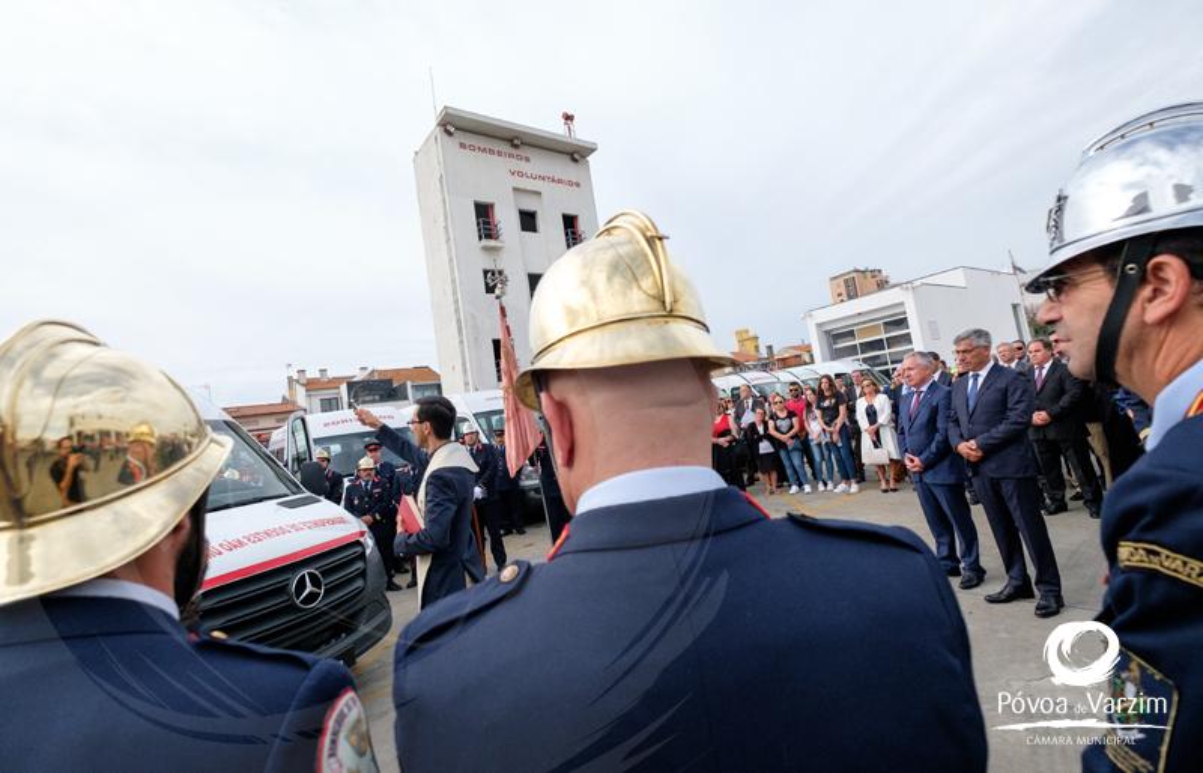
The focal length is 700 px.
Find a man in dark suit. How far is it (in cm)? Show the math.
Position in the image: (1003, 468)
Opposite edges: (970, 330), (1039, 615)
Size in pixels = √((1039 − 970)² + (615 − 330)²) = 293 px
Actual size ≈ 176.0 cm
Depth = focal length × actual size ÷ size in pixels = 700 × 176.0 ÷ 293 = 420.5 cm
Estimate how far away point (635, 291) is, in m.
1.589
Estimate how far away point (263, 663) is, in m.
1.499
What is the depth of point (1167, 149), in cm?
177.1
